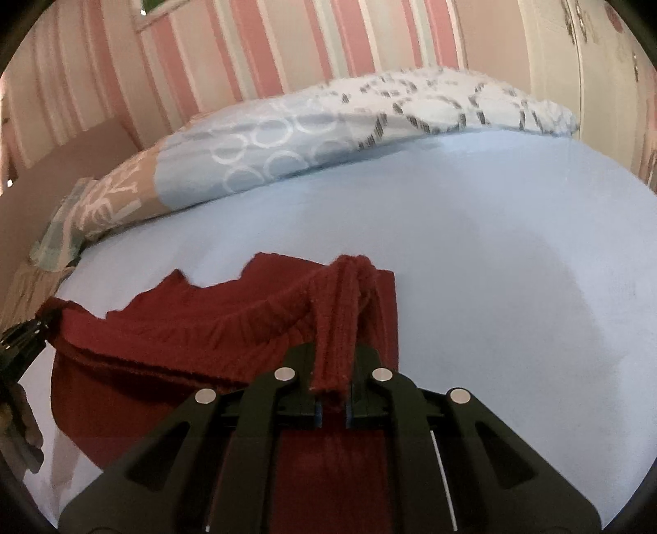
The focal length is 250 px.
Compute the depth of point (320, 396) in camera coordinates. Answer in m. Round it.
0.07 m.
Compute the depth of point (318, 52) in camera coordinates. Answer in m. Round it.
1.02 m.
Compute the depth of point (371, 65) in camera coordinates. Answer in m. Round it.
1.06 m.
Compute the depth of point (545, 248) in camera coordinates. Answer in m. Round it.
0.22 m.
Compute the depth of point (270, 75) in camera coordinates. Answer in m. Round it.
1.09 m.
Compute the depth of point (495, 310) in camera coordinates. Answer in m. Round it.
0.19 m.
